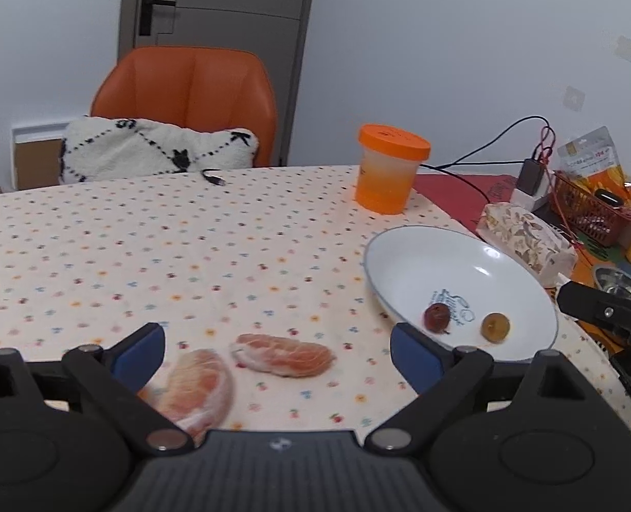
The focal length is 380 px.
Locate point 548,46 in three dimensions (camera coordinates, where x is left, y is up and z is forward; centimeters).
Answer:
(-60.8, 51.5, 73.0)

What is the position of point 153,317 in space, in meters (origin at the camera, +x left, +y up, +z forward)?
(0.128, -0.050, 0.284)

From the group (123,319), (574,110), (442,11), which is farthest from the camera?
(442,11)

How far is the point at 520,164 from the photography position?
89.9cm

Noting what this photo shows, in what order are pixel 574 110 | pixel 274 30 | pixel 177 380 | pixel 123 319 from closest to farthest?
pixel 177 380, pixel 123 319, pixel 574 110, pixel 274 30

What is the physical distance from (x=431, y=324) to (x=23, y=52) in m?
1.69

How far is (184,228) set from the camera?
0.40 metres

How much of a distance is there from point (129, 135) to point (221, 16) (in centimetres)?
101.6

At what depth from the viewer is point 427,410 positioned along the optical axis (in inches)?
2.86

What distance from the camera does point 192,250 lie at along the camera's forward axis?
1.214 feet

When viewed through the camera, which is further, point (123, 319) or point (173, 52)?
point (173, 52)

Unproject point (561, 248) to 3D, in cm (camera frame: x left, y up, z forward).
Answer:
(-31.5, 0.6, 41.6)

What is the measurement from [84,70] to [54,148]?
0.35 m

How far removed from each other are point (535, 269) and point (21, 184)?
1.74 metres

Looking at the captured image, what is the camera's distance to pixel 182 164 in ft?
2.67

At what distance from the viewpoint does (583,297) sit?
0.565 ft

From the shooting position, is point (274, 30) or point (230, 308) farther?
point (274, 30)

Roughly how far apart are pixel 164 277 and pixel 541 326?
14.14 inches

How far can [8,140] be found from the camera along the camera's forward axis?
3.902 feet

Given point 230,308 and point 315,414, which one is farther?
point 230,308

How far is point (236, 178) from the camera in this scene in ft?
1.78

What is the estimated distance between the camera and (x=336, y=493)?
4.9 cm

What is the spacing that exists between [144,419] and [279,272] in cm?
30.5
